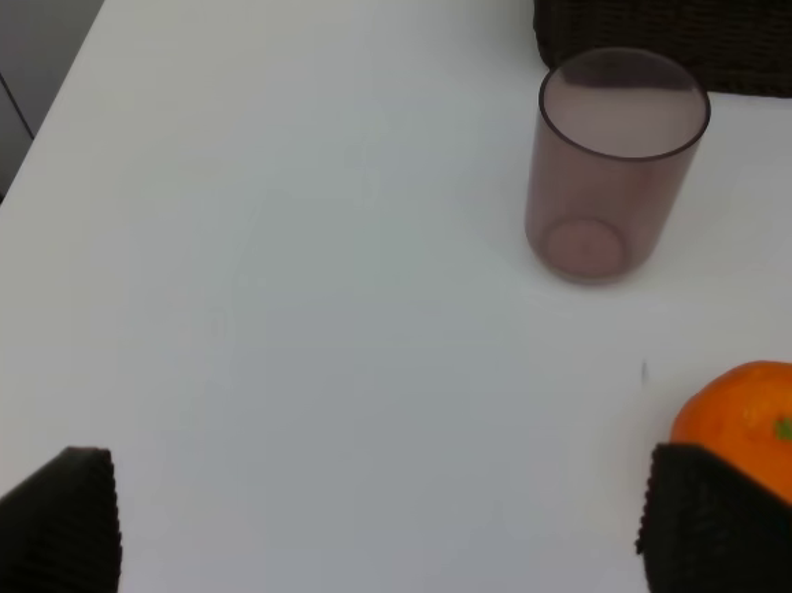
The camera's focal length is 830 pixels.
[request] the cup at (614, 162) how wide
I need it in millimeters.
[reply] I'd put it at 60 mm.
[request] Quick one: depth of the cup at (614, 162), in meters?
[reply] The cup at (614, 162) sits about 0.309 m away.
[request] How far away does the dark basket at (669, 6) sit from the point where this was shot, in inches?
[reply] Looks like 15.4 in.
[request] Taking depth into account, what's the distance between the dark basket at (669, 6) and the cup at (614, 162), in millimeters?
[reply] My estimate is 126 mm.
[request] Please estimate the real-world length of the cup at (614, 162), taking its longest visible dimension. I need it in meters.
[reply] Best guess, 0.104 m.
